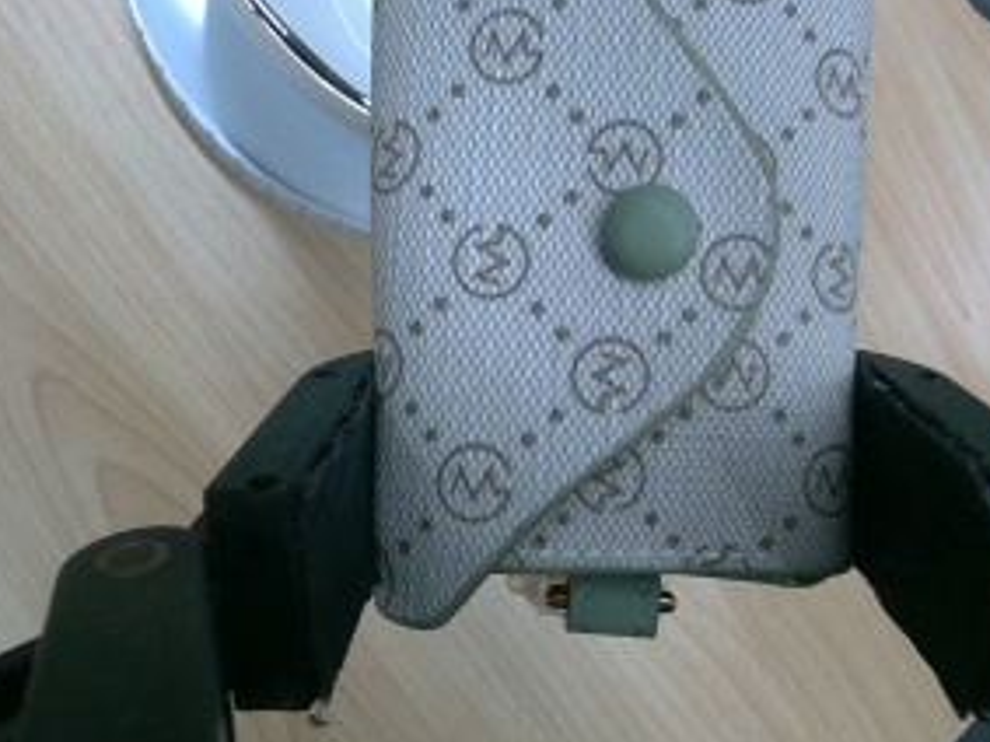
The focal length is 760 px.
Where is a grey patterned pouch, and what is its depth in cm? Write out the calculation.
Location: (610, 68)
Edges: (379, 280), (855, 280)
Size in pixels = 855 − 379 = 476 px
Actual size ≈ 5.3 cm
Distance = focal length × actual size ÷ size in pixels = 760 × 5.3 ÷ 476 = 8.5 cm
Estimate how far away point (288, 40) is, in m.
0.15
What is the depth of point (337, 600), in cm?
7.6
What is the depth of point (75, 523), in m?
0.20
